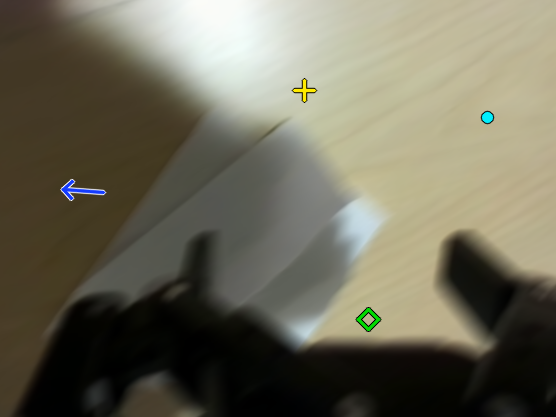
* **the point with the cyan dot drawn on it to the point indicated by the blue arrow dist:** 0.245 m.
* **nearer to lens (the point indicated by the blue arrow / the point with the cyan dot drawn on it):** The point indicated by the blue arrow.
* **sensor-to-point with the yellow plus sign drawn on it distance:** 0.230 m.
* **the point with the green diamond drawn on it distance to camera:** 0.282 m.
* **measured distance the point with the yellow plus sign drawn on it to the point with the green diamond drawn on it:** 0.152 m.
